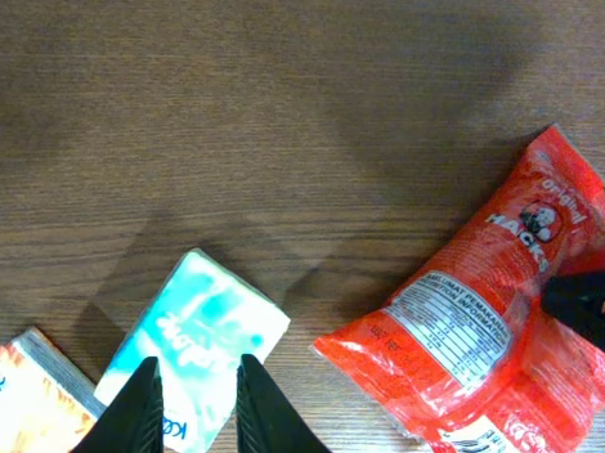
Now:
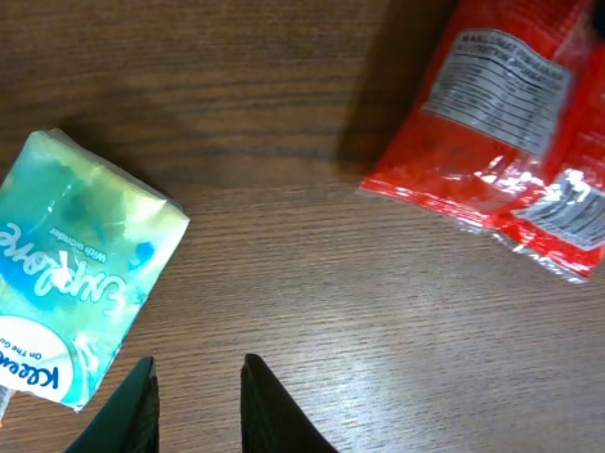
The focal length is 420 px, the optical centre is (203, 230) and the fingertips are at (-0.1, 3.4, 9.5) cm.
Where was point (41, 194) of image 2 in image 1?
[192, 294]
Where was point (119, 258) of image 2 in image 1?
[239, 344]
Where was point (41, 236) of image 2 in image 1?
[187, 323]
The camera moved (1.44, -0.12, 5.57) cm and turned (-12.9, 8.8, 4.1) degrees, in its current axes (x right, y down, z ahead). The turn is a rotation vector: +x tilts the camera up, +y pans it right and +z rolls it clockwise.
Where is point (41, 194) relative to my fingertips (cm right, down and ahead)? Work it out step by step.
Match in image 1: (192, 294)
Lens distortion: small
Without the rotation = (192, 294) rotated by (12.9, -8.8, -4.1) degrees = (128, 202)
Shift in x = 128 − 41 = 87 px
Pixels from centre = 128 − 203 = -75 px
Depth = (focal length × move right − pixels from centre × move ahead) ÷ shift = (420 × 1.44 − (-75) × 5.57) ÷ 87 = (604.8 − (-417.75)) ÷ 87 = 1022.55 ÷ 87 = 11.8 cm
Right of the camera = (x − centre x) × depth ÷ focal length = (41 − 203) × 11.8 ÷ 420 = -4.6 cm
Down from the camera = (y − centre y) × depth ÷ focal length = (194 − 230) × 11.8 ÷ 420 = -1.0 cm
Offset = (right, down, depth) − fingertips = (-4.6, -1.0, 11.8) − (-0.1, 3.4, 9.5) = (-4.5, -4.4, 2.3) cm
Between the fingers? no
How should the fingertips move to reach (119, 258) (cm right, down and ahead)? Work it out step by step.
Match in image 1: (239, 344)
Lens distortion: small
Without the rotation = (239, 344) rotated by (12.9, -8.8, -4.1) degrees = (178, 246)
Shift in x = 178 − 119 = 59 px
Pixels from centre = 178 − 203 = -25 px
Depth = (focal length × move right − pixels from centre × move ahead) ÷ shift = (420 × 1.44 − (-25) × 5.57) ÷ 59 = (604.8 − (-139.25)) ÷ 59 = 744.05 ÷ 59 = 12.6 cm
Right of the camera = (x − centre x) × depth ÷ focal length = (119 − 203) × 12.6 ÷ 420 = -2.5 cm
Down from the camera = (y − centre y) × depth ÷ focal length = (258 − 230) × 12.6 ÷ 420 = 0.8 cm
Offset = (right, down, depth) − fingertips = (-2.5, 0.8, 12.6) − (-0.1, 3.4, 9.5) = (-2.4, -2.6, 3.1) cm
Between the fingers? no
